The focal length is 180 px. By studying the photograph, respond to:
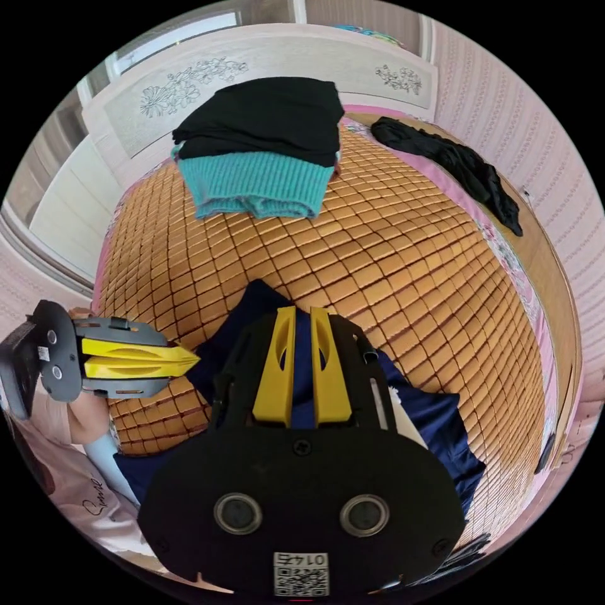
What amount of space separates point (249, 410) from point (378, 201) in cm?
35.7

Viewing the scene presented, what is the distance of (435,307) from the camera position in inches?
8.46

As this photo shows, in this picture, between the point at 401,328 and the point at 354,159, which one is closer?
the point at 401,328

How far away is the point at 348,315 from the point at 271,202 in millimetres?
196

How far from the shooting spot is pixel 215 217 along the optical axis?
0.28 metres

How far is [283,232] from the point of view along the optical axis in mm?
255

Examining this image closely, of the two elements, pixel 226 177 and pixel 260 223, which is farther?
pixel 260 223

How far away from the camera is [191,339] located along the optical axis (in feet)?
0.68

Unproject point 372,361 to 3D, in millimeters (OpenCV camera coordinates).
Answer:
(33, 25, 77)

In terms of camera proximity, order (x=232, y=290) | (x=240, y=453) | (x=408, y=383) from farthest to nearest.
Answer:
(x=232, y=290), (x=408, y=383), (x=240, y=453)

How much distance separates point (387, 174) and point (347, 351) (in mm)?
441

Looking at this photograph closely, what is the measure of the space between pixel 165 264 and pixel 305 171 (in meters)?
0.28

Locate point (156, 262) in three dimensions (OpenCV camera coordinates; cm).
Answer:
(-27.0, -8.4, 25.3)

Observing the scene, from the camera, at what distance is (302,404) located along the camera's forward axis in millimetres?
179

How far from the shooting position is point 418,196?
28.6 centimetres

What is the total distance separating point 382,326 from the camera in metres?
0.21

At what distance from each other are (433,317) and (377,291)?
0.10 meters

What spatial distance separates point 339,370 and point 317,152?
0.893 feet

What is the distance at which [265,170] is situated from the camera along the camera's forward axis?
203 millimetres

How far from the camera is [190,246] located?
26.1 cm

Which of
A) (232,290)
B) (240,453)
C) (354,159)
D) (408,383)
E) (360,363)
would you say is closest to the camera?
(240,453)

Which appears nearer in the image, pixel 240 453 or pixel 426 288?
pixel 240 453

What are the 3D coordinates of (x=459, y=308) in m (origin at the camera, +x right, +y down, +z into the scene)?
(0.242, 0.000, 0.212)
